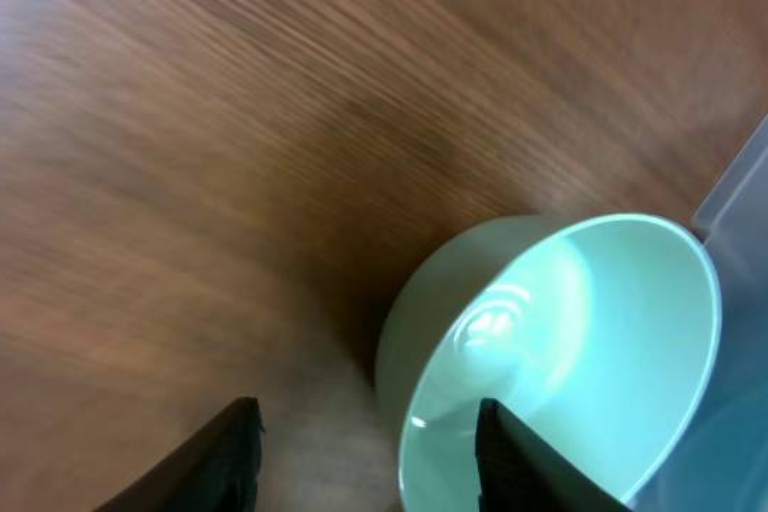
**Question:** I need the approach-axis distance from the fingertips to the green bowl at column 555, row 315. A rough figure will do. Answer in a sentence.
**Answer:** The approach depth from the fingertips to the green bowl at column 555, row 315 is about 9 cm.

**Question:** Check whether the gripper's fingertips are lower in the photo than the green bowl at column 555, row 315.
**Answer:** Yes.

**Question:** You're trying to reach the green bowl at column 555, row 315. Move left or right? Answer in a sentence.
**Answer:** In the photo, the green bowl at column 555, row 315 is found to the right of the gripper.

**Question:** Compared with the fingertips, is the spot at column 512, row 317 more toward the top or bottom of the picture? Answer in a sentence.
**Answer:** The spot at column 512, row 317 is nearer the top of the picture than the fingertips.

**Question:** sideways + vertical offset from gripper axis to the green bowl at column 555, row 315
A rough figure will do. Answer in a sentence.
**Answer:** The in-plane displacement from the gripper axis to the green bowl at column 555, row 315 amounts to 8 cm right and 3 cm down.

